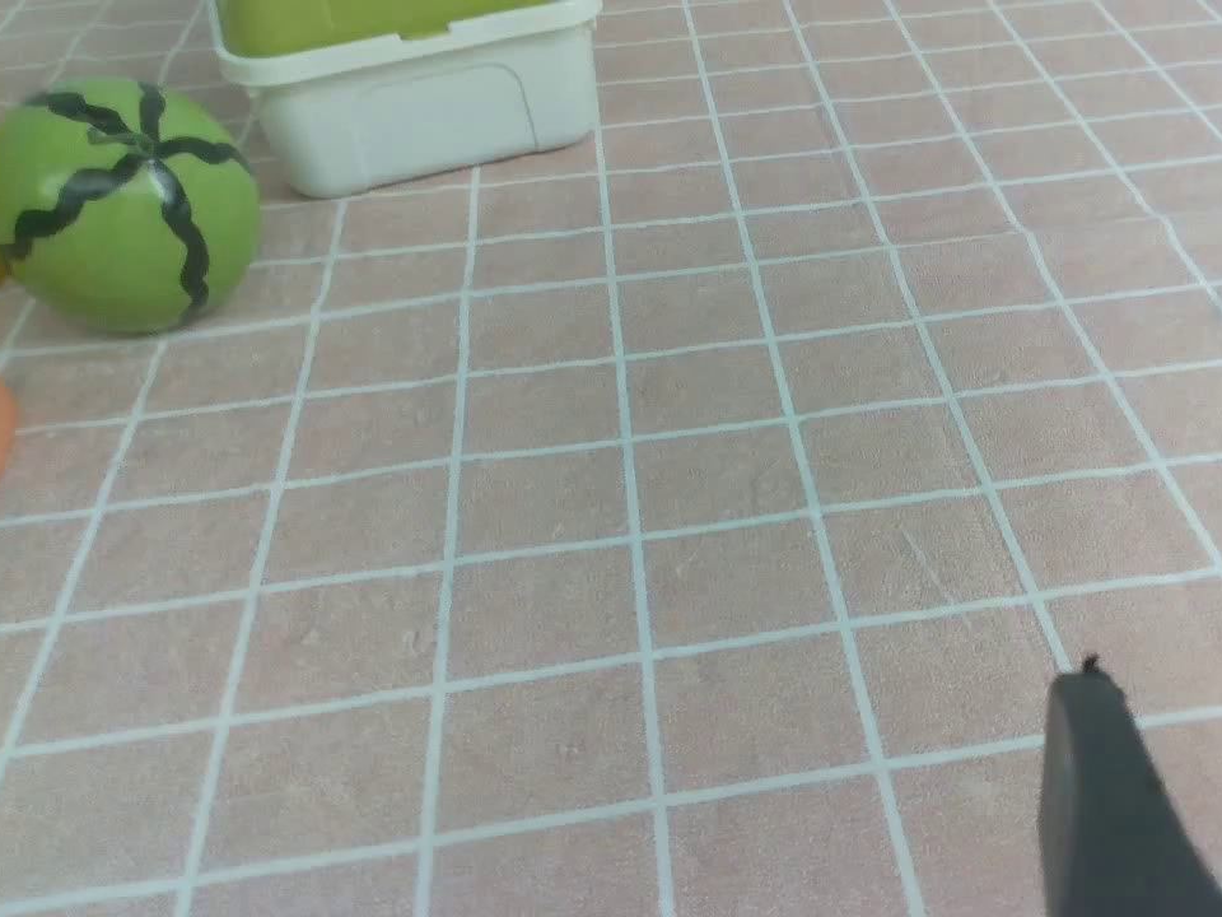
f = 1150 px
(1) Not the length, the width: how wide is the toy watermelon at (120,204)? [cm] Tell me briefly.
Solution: That'd be about 7.4 cm.
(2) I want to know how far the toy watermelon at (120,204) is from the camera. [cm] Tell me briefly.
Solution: 33.4 cm from the camera.
